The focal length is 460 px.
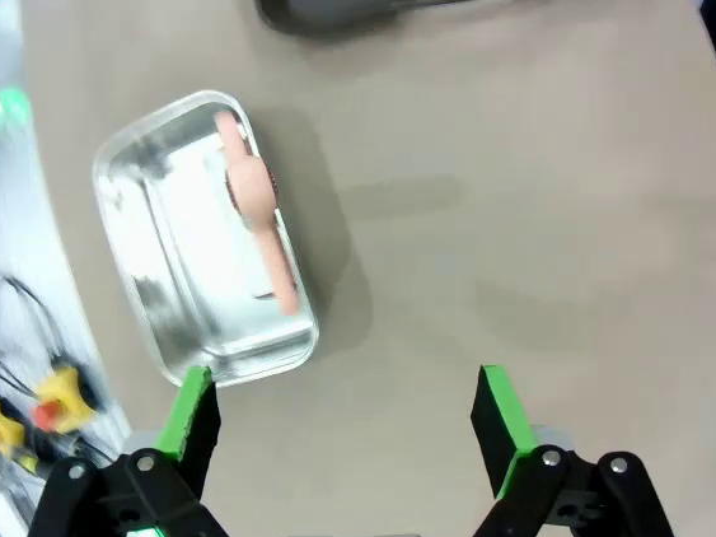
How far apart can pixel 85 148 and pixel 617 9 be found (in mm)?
459

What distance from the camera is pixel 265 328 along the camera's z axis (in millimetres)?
348

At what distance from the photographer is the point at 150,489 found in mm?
80

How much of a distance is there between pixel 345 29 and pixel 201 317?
24.9 centimetres

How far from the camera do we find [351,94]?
313 mm

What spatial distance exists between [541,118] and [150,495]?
12.25 inches

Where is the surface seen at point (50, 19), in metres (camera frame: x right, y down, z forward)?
(-0.316, -0.254, 0.348)

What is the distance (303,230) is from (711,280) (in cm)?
32.0

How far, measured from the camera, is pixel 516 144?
298mm

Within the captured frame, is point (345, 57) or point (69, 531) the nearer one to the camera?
point (69, 531)

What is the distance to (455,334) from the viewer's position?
0.325 m

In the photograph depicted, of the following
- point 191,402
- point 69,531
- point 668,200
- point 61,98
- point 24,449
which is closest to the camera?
point 69,531

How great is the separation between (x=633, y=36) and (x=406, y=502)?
41.1 centimetres

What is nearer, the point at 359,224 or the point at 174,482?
the point at 174,482

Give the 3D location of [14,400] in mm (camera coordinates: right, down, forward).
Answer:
(-597, 231, 621)

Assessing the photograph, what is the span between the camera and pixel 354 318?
33.7cm

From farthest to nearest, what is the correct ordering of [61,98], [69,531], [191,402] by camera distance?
[61,98] → [191,402] → [69,531]

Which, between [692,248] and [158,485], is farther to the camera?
[692,248]

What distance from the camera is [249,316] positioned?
13.79 inches

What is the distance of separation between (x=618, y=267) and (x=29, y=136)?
0.736 m

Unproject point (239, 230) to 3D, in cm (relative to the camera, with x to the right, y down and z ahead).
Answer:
(-9.0, -2.8, 34.2)

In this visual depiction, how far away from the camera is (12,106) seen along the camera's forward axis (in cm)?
52.2

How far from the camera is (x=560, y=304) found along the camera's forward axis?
0.308 meters
